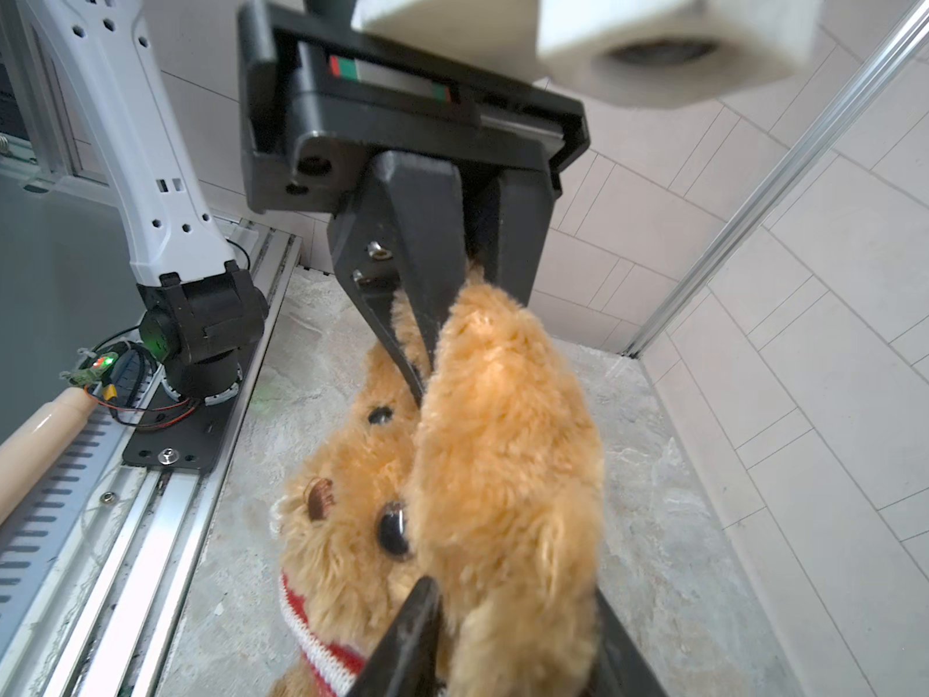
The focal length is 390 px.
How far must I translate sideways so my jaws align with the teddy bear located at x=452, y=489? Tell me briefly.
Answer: Something like 0.8 centimeters to the left.
